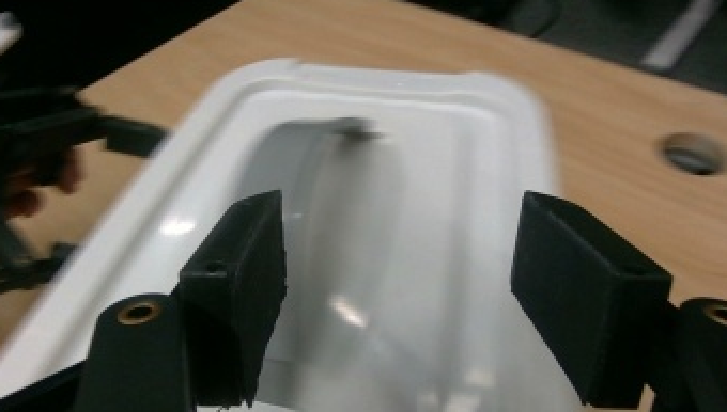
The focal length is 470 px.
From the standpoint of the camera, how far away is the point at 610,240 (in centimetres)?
7.8

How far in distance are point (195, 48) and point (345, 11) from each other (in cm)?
18.8

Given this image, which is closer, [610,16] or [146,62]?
[146,62]

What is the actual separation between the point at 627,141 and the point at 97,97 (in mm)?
532

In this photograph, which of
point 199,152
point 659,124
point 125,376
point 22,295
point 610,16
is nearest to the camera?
point 125,376

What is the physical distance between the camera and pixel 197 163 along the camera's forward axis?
259 millimetres

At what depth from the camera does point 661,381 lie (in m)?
0.07

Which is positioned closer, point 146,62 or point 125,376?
point 125,376

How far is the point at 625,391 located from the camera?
7.5 cm

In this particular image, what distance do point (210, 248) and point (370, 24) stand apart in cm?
52.3

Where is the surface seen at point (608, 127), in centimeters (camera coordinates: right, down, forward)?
(20.7, -6.7, 39.5)

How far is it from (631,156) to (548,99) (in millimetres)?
92

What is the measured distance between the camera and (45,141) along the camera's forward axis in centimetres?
25.1

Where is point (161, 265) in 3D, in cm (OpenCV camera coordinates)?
(-9.9, 2.9, 22.5)

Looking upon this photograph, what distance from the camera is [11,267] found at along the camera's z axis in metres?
0.20

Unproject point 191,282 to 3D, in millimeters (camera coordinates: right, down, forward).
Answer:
(-26, 11, 68)

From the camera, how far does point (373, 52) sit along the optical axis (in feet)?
1.67

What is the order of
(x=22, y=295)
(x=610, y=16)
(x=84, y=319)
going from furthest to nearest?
(x=610, y=16), (x=22, y=295), (x=84, y=319)

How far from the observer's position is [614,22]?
5.363ft

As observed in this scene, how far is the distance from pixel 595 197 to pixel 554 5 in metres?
1.68

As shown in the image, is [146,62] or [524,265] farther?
[146,62]

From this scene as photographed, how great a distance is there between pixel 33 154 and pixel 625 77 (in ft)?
1.55

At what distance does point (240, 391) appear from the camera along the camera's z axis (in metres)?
0.07
